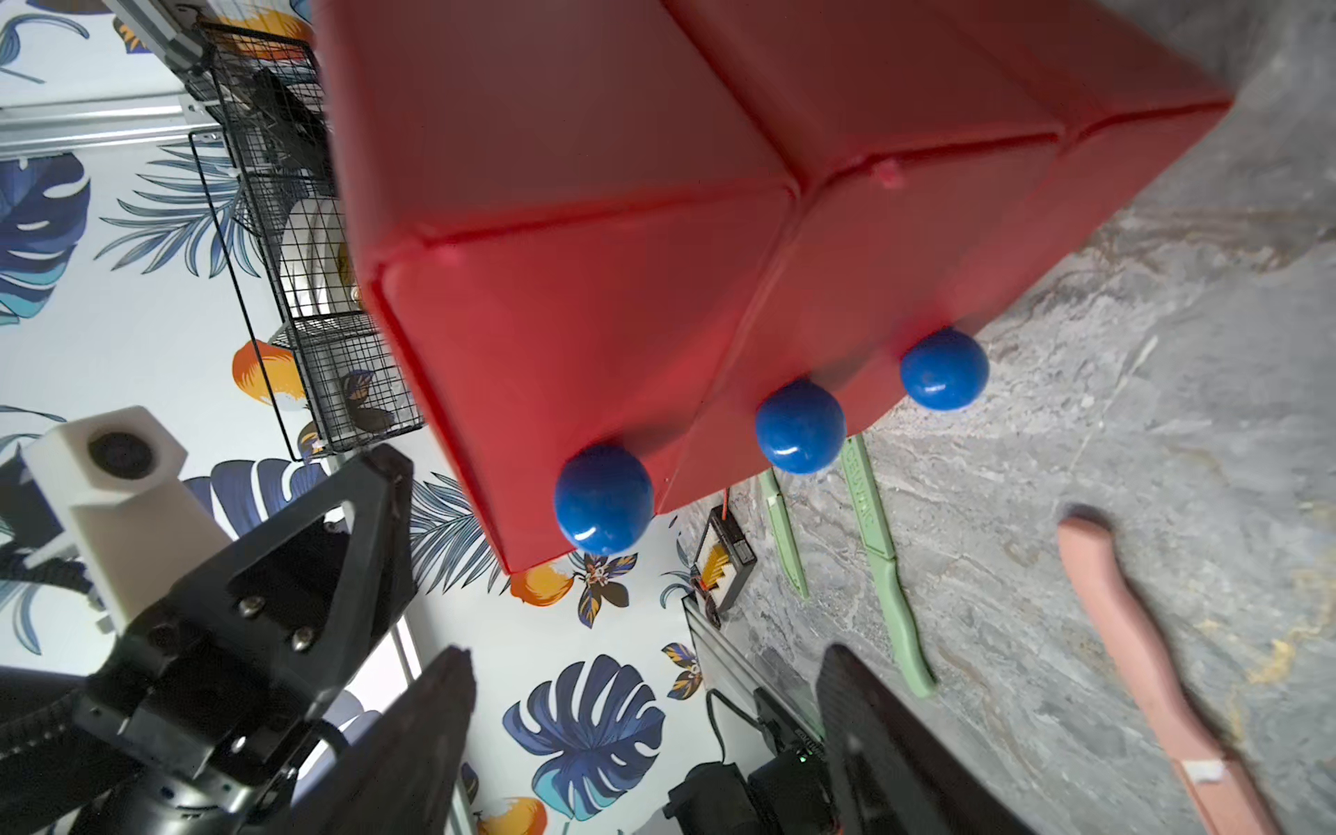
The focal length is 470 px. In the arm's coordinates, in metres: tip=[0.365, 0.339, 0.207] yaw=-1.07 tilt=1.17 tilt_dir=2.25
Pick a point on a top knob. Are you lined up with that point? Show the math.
Top knob: at (602, 497)
Going straight down, the gripper lands at: (1184, 428)
Error right in the image ≈ -0.048 m
Error up in the image ≈ 0.000 m
Image right, in the arm's axes = (cos(yaw), sin(yaw)) = (cos(-1.07), sin(-1.07)) = (0.480, -0.877)
Image up, in the arm's axes = (-sin(yaw), cos(yaw)) = (0.877, 0.480)
Move = error right × image right + error up × image up = -0.048 × (0.480, -0.877) + 0.000 × (0.877, 0.480) = (-0.023, 0.042) m
Target = tip + move = (0.365, 0.339) + (-0.023, 0.042) = (0.342, 0.381) m
Length of the move = √((-0.023)² + 0.042²) = 0.048 m
Lined up (within 0.02 m)? 0.048 ≥ 0.02, so no
